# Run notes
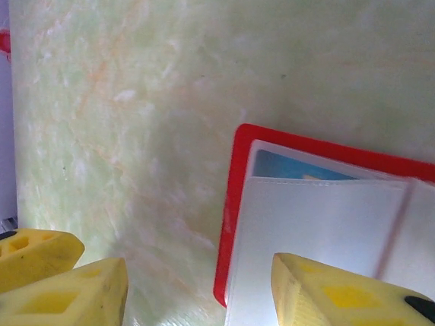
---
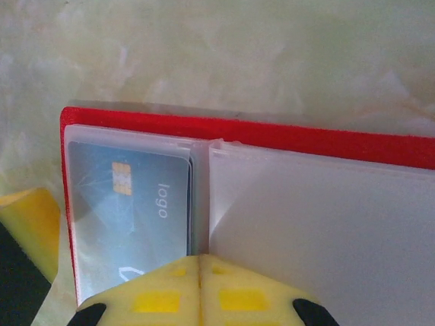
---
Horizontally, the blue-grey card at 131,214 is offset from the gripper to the left.
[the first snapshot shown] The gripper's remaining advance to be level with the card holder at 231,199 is 6.6 centimetres.
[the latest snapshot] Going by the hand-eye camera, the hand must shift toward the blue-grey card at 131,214 up.
